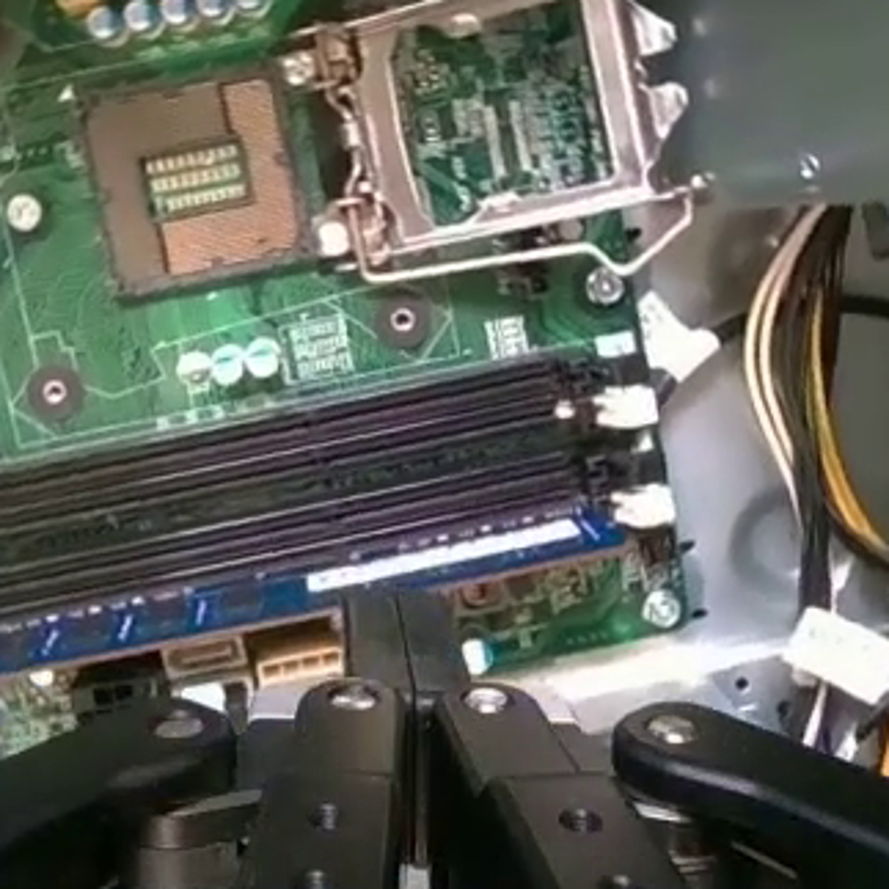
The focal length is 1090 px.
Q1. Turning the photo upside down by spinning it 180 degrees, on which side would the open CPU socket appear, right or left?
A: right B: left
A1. A

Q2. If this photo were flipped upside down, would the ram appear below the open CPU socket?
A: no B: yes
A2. A

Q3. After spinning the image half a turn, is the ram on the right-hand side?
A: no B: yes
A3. B

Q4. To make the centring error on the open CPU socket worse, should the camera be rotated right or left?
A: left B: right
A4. B

